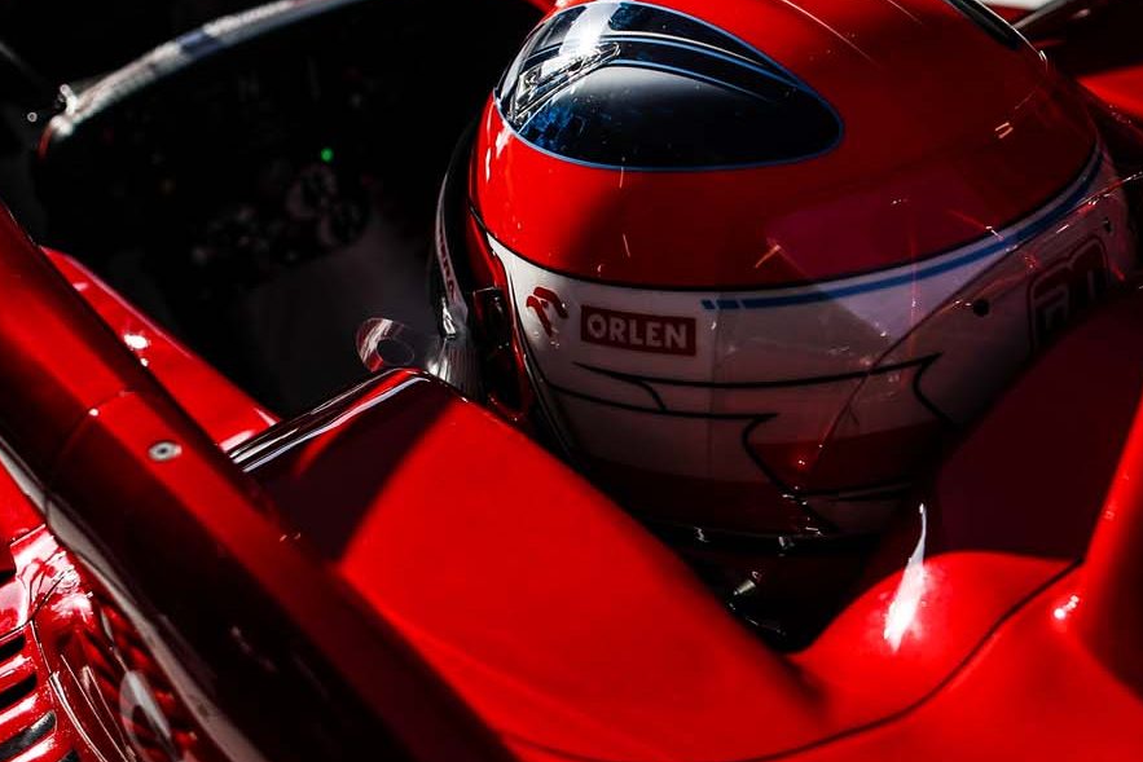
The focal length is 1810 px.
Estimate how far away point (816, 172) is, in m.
0.688
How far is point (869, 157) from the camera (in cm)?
69.1
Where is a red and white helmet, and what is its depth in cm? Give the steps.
Position in the image: (776, 232)
Edges: (452, 312), (1103, 148)
Span in pixels = √((1103 - 452)² + (312 - 148)²) = 671 px
Actual span ≈ 26.5 cm
Distance from the camera = focal length × actual span / span in pixels = 1810 × 26.5 / 671 = 71.5 cm
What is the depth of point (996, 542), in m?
0.652
